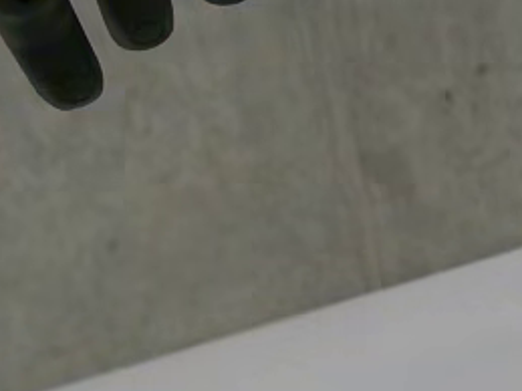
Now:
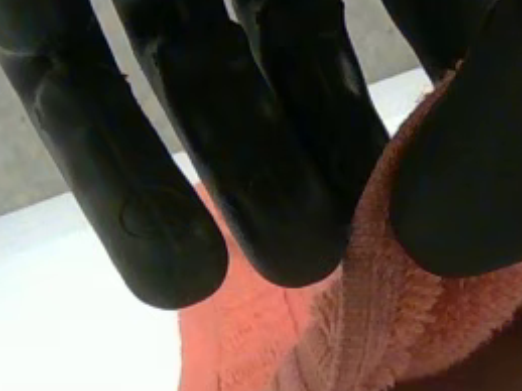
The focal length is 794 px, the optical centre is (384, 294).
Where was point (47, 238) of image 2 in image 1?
out of view
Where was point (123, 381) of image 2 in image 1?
out of view
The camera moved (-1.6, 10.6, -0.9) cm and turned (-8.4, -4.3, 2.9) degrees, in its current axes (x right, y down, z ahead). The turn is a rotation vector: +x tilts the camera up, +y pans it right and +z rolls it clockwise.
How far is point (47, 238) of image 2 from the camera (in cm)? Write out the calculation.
Same point in image 1: out of view, so can't triangulate
Estimated depth ~ 56.1 cm
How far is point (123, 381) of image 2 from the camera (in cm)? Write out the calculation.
Same point in image 1: out of view, so can't triangulate
Estimated depth ~ 33.5 cm
